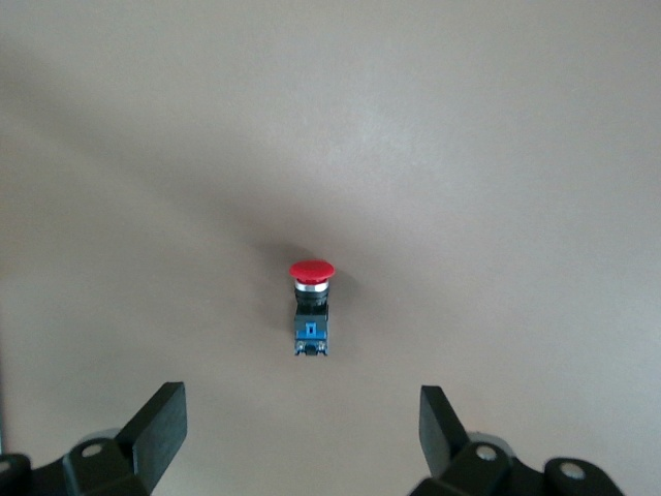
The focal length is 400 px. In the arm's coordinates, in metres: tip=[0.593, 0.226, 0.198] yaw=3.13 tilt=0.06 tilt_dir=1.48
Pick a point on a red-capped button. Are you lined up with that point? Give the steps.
Red-capped button: at (308, 271)
Spot straight below the gripper: (318, 286)
Offset right in the picture ≈ -0.009 m
Offset up in the picture ≈ 0.011 m
Picture right, in the arm's axes = (cos(yaw), sin(yaw)) = (cos(3.13), sin(3.13)) = (-1.000, 0.012)
Picture up, in the arm's axes = (-sin(yaw), cos(yaw)) = (-0.012, -1.000)
Move = offset right · picture right + offset up · picture up = -0.009 · (-1.000, 0.012) + 0.011 · (-0.012, -1.000) = (0.009, -0.011) m
Goal = tip + move = (0.593, 0.226) + (0.009, -0.011) = (0.602, 0.215) m
Length of the move = √(0.009² + (-0.011)²) = 0.014 m
Lined up (within 0.02 m)? 0.014 < 0.02, so yes
